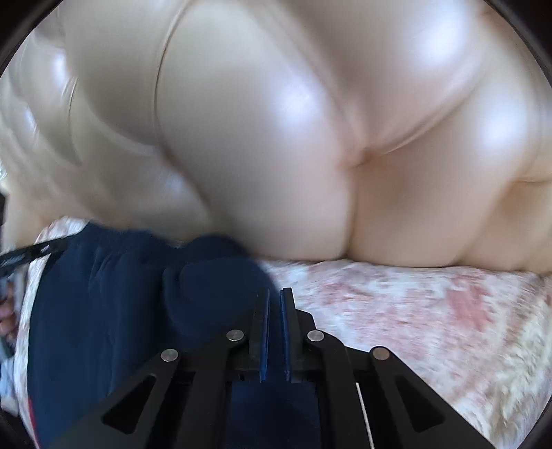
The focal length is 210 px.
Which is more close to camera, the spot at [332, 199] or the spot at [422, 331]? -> spot at [422, 331]
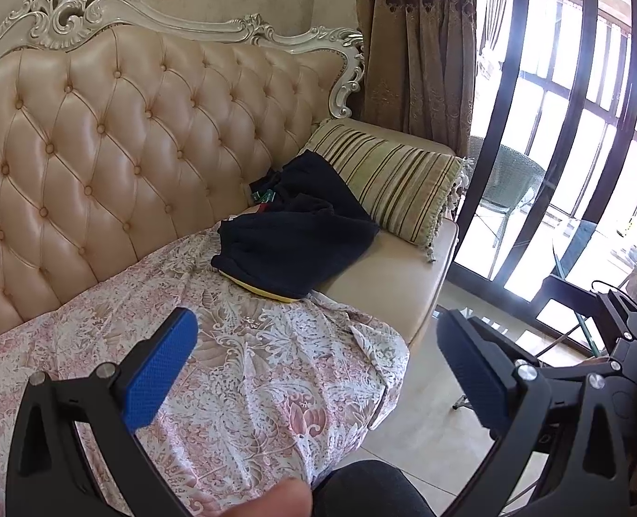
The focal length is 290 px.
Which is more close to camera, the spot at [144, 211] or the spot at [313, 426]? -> spot at [313, 426]
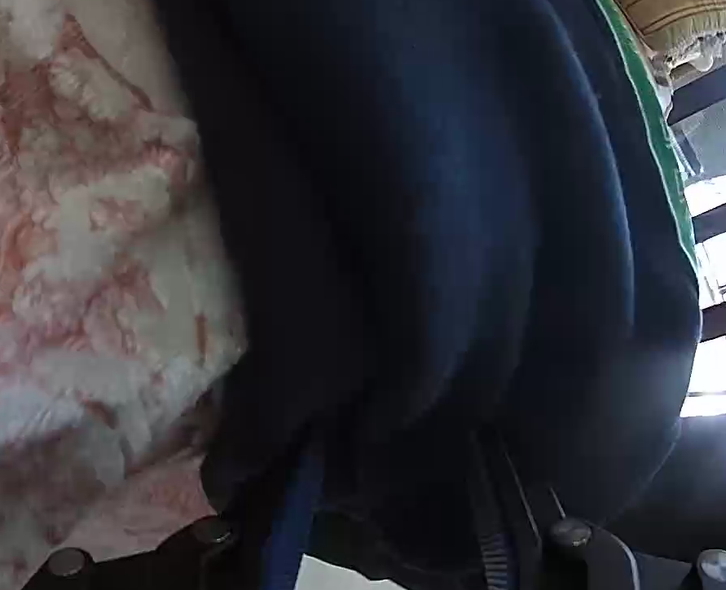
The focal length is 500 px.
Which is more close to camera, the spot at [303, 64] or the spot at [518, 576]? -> spot at [518, 576]
